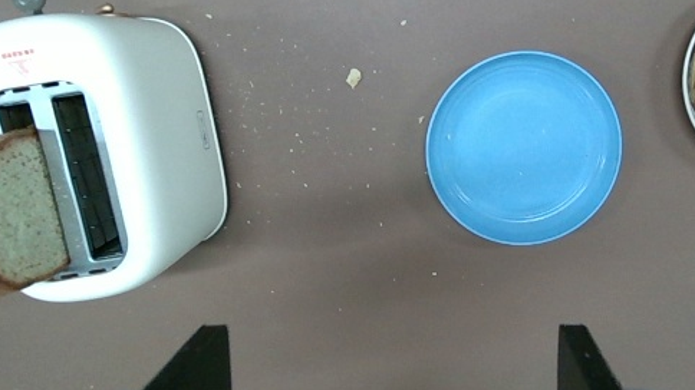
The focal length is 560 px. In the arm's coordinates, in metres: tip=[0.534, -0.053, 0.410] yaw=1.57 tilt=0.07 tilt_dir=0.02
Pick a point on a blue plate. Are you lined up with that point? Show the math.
Blue plate: at (523, 135)
Where the gripper would land: (420, 123)
Gap right in the picture ≈ 0.106 m
Gap up in the picture ≈ -0.014 m
Picture right, in the arm's axes = (cos(yaw), sin(yaw)) = (cos(1.57), sin(1.57)) = (0.001, 1.000)
Picture up, in the arm's axes = (-sin(yaw), cos(yaw)) = (-1.000, 0.001)
Move = gap right * picture right + gap up * picture up = 0.106 * (0.001, 1.000) + (-0.014) * (-1.000, 0.001) = (0.014, 0.106) m
Goal = tip + move = (0.534, -0.053) + (0.014, 0.106) = (0.548, 0.053) m
Distance to move = sqrt(0.014^2 + 0.106^2) = 0.107 m
Lined up (within 0.02 m)? 0.107 >= 0.02, so no
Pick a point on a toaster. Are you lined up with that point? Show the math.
Toaster: at (108, 85)
Where the gripper would land: (420, 123)
Gap right in the picture ≈ -0.229 m
Gap up in the picture ≈ 0.058 m
Picture right, in the arm's axes = (cos(yaw), sin(yaw)) = (cos(1.57), sin(1.57)) = (0.001, 1.000)
Picture up, in the arm's axes = (-sin(yaw), cos(yaw)) = (-1.000, 0.001)
Move = gap right * picture right + gap up * picture up = -0.229 * (0.001, 1.000) + 0.058 * (-1.000, 0.001) = (-0.058, -0.229) m
Goal = tip + move = (0.534, -0.053) + (-0.058, -0.229) = (0.476, -0.282) m
Distance to move = sqrt((-0.058)^2 + (-0.229)^2) = 0.236 m
Lined up (within 0.02 m)? 0.236 >= 0.02, so no
